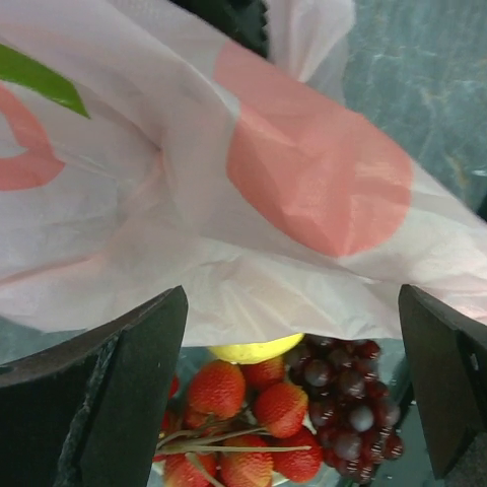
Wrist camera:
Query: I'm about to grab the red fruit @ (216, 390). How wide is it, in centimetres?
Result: 3.8
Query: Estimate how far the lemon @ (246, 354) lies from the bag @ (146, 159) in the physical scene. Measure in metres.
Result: 0.147
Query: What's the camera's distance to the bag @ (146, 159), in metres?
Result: 0.170
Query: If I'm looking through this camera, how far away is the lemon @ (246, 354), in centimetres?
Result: 26.4
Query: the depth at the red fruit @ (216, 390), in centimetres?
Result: 27.2
